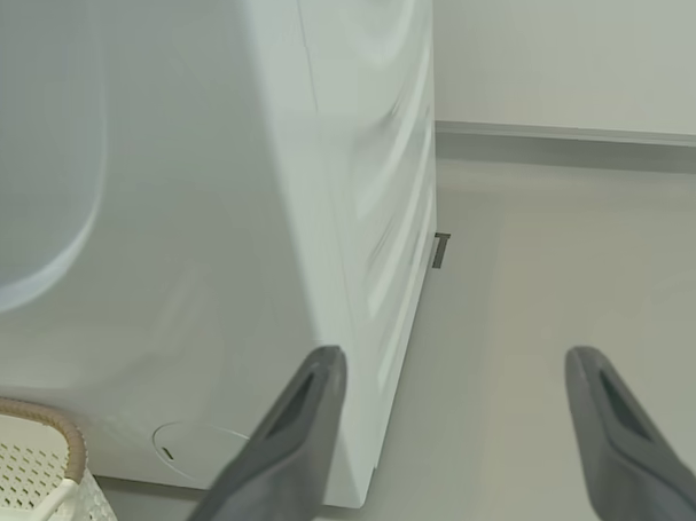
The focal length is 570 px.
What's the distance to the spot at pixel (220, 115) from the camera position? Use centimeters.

Roughly 25.6 cm.

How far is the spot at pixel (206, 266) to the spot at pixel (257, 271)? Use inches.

Looks like 1.1 in.

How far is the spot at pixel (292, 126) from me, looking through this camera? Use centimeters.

The camera is 27.4 cm from the spot at pixel (292, 126).

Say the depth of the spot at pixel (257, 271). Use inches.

I'd say 12.2 in.

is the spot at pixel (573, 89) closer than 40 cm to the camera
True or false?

false

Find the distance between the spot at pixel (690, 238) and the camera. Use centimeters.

The camera is 75.3 cm from the spot at pixel (690, 238).

